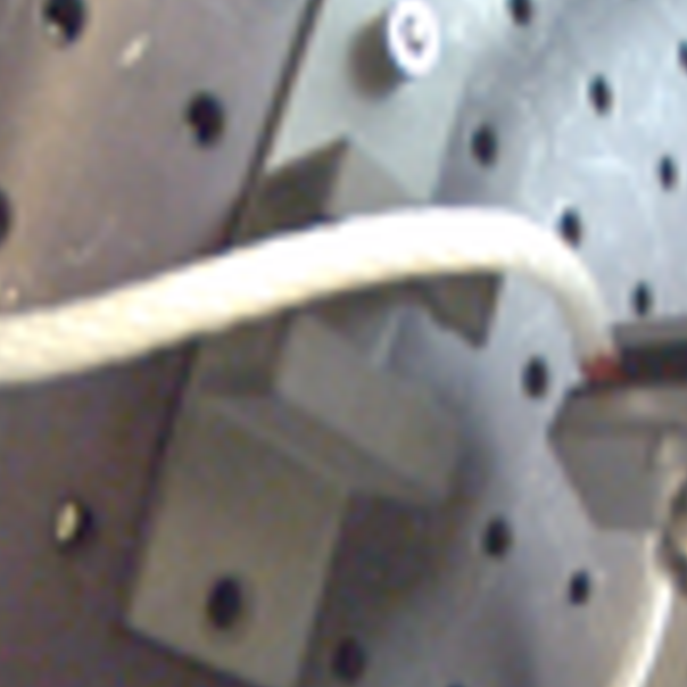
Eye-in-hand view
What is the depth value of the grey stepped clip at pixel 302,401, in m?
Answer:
In camera coordinates, the grey stepped clip at pixel 302,401 has a depth of 0.103 m.
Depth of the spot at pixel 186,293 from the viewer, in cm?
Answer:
The spot at pixel 186,293 is at a depth of 10.1 cm.
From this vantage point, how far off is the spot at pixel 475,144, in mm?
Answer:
Seen from the camera, the spot at pixel 475,144 lies at a depth of 161 mm.
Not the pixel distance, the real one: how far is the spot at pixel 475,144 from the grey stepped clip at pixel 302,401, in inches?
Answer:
A string stretched from the spot at pixel 475,144 to the grey stepped clip at pixel 302,401 would measure 2.9 in.
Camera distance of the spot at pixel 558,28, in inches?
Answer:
The z-distance from the camera to the spot at pixel 558,28 is 6.6 in.
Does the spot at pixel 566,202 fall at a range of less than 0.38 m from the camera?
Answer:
Yep
